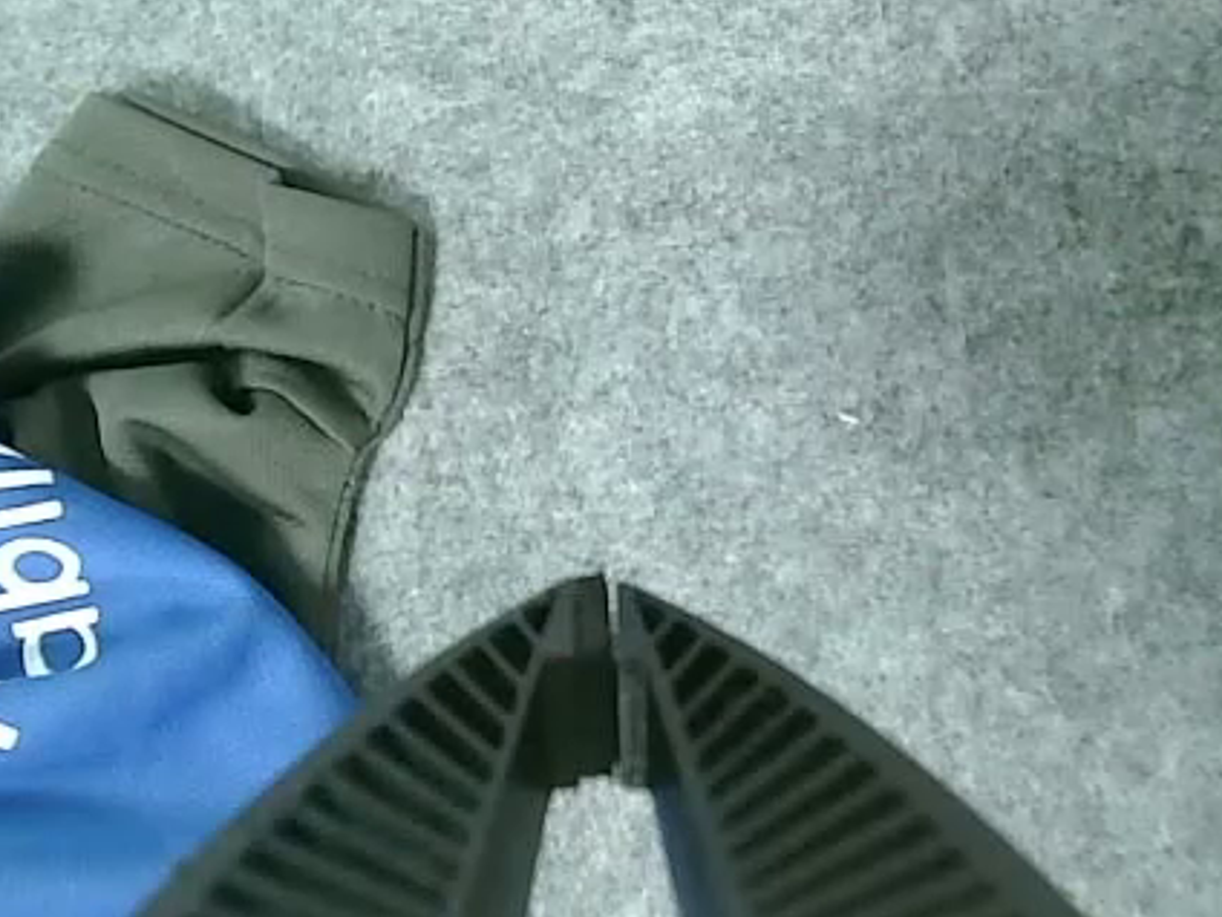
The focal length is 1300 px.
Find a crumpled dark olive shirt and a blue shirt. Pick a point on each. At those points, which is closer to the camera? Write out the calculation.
Crumpled dark olive shirt: at (203, 318), depth ≈ 22.5 cm
Blue shirt: at (1, 797), depth ≈ 20.2 cm
Comparison: 20.2 < 22.5
Answer: blue shirt
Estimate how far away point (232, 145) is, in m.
0.24
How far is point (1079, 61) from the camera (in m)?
0.22
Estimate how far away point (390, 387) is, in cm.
22.6
